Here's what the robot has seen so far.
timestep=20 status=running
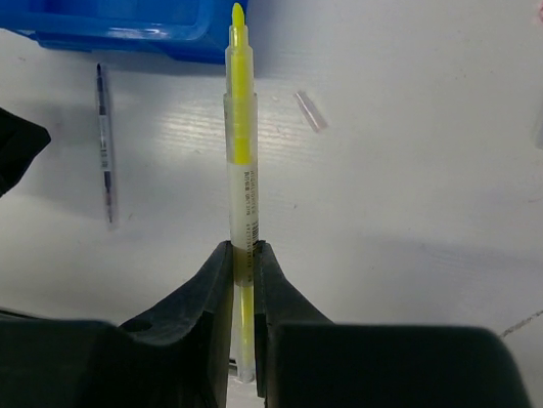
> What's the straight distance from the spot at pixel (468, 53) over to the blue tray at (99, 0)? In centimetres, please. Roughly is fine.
30
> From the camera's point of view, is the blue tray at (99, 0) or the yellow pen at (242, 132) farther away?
blue tray
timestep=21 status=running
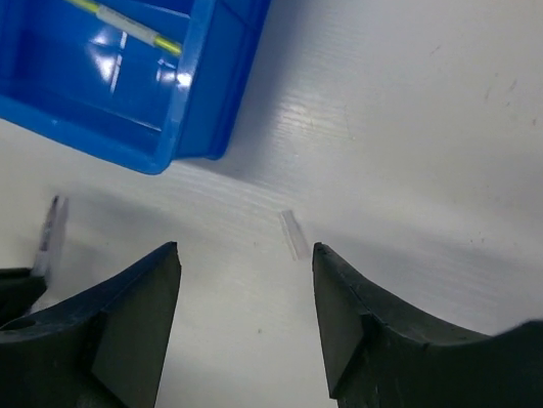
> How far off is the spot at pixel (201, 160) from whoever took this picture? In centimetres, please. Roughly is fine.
28
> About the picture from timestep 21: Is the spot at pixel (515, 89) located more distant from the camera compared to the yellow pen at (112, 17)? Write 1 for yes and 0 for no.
0
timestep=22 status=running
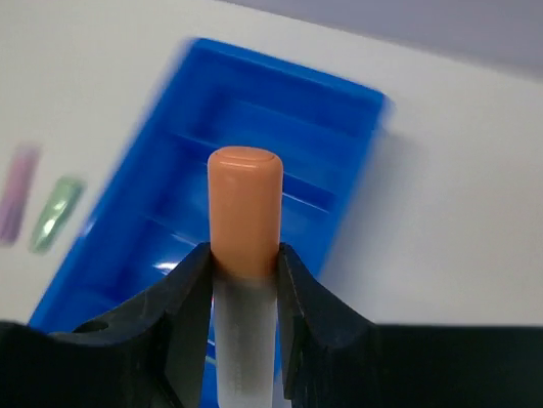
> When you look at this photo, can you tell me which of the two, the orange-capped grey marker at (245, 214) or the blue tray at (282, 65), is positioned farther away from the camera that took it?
blue tray
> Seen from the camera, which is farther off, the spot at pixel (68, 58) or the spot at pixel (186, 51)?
spot at pixel (68, 58)
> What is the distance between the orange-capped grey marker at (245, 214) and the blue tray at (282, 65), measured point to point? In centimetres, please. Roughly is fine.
27
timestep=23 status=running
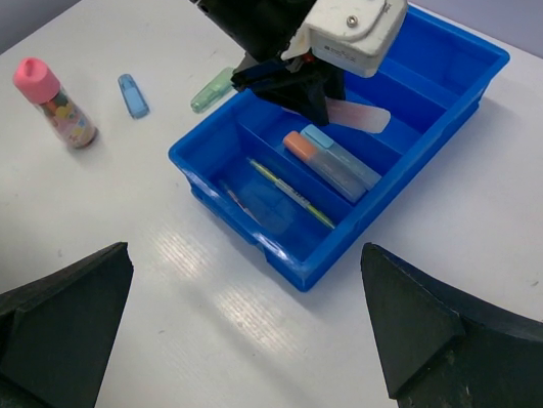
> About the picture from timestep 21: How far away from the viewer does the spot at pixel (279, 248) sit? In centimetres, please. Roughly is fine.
27
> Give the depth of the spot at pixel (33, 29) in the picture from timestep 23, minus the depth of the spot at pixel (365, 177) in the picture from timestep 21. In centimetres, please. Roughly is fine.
45
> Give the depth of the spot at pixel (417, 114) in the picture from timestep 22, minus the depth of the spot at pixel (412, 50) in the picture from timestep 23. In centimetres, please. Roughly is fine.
-10
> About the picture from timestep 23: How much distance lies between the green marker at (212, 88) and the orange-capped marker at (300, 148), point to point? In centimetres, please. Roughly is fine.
17
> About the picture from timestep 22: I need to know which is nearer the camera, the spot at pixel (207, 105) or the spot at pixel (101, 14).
spot at pixel (207, 105)
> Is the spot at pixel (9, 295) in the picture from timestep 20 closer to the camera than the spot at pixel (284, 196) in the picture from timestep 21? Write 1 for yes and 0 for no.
0
